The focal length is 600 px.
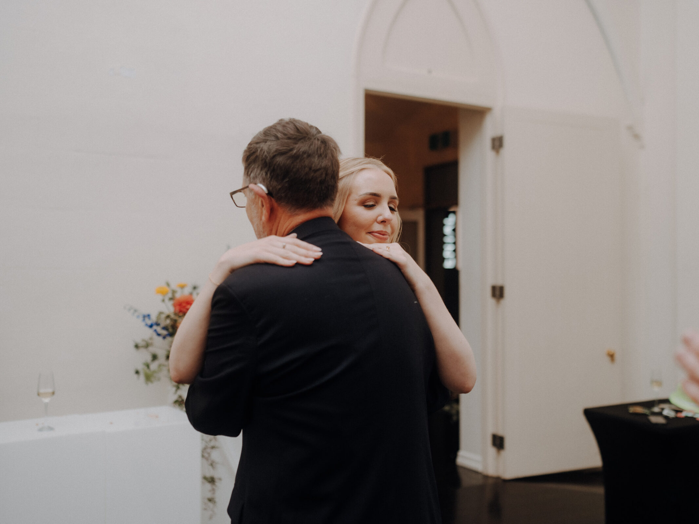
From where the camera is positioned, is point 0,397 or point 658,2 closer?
point 0,397

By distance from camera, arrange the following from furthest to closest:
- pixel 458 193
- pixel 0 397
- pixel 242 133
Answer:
pixel 458 193 > pixel 242 133 > pixel 0 397

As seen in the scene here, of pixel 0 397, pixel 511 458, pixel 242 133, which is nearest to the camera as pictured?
pixel 0 397

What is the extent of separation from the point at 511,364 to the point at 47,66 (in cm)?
330

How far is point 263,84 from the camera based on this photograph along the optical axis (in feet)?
11.3

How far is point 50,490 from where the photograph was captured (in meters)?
2.27

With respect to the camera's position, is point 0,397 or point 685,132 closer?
point 0,397

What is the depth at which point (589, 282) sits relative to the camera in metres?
4.42

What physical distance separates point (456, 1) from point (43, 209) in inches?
115

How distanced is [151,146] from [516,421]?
2.94 metres

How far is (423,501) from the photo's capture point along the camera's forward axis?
1138 millimetres

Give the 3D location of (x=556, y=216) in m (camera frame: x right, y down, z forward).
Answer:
(1.50, -0.33, 4.31)

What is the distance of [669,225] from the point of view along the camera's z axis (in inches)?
180

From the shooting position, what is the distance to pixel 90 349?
3.00 meters

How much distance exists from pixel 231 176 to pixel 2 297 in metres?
1.28

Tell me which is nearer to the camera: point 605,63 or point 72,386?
point 72,386

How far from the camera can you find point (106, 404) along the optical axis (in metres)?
3.03

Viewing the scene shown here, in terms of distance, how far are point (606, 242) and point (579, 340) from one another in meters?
0.78

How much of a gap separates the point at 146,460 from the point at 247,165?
175 cm

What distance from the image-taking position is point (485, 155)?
14.0ft

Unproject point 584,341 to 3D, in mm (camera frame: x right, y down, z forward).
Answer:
(1726, 585, 4363)

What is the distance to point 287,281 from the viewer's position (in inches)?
41.1

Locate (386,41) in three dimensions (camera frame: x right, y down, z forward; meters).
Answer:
(0.24, -1.41, 3.83)
